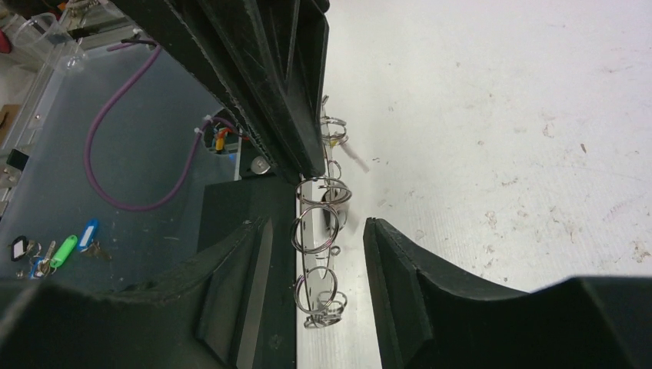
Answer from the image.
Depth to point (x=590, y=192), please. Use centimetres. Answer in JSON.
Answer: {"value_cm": 36}
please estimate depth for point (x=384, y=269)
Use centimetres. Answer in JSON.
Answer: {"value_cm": 12}
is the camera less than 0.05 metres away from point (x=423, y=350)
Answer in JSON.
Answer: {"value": false}
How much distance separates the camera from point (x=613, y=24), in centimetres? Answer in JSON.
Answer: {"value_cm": 45}
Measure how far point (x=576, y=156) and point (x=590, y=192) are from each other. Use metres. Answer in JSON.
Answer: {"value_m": 0.05}
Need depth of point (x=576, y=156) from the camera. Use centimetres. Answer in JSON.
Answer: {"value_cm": 38}
